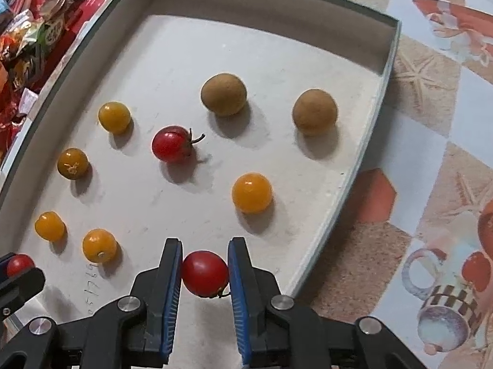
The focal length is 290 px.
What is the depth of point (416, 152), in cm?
13.7
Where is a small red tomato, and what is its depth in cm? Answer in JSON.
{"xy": [203, 271], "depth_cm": 11.3}
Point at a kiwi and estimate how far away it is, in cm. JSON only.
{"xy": [224, 93], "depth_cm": 15.9}
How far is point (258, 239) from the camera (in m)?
0.15
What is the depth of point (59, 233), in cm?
19.1
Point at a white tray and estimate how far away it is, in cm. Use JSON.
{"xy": [171, 30], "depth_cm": 21.3}
